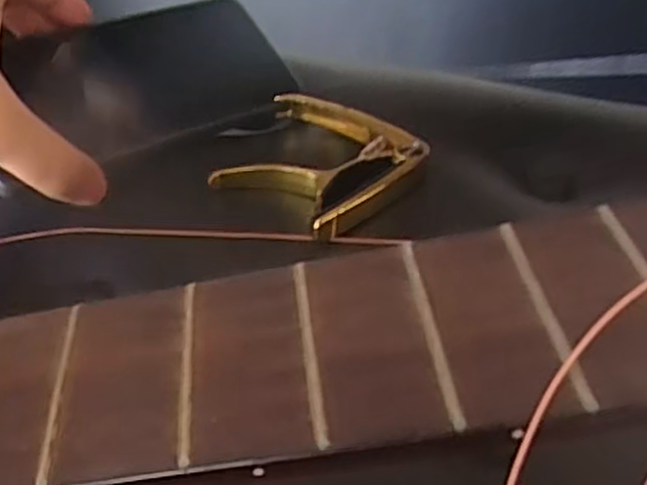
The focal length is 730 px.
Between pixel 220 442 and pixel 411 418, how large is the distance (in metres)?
0.035

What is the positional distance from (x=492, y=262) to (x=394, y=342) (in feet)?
0.100

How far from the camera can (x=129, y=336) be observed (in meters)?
0.158

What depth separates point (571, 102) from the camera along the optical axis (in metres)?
0.343

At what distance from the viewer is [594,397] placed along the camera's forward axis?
0.434 ft

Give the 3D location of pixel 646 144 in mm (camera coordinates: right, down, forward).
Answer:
(136, -42, 319)

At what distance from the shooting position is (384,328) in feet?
0.493

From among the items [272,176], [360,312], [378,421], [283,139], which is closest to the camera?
[378,421]

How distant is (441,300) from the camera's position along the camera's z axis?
0.506ft

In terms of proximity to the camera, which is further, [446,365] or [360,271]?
[360,271]

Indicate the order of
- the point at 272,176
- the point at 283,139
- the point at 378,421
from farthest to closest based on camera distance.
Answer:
the point at 283,139, the point at 272,176, the point at 378,421

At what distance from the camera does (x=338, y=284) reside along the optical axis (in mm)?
161

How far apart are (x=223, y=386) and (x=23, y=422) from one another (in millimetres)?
41

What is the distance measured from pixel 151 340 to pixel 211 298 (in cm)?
1.6

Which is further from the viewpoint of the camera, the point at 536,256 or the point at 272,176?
the point at 272,176

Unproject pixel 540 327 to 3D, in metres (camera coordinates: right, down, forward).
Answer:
(0.042, 0.016, 0.145)

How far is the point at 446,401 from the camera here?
0.135 m

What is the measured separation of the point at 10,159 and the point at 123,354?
0.469 ft

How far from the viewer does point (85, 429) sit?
14.1 cm

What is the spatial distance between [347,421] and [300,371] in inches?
0.60

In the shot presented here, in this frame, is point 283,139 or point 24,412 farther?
point 283,139

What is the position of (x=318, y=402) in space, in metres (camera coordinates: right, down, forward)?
(-0.001, 0.030, 0.139)

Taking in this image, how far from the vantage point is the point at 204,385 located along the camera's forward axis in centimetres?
14.5
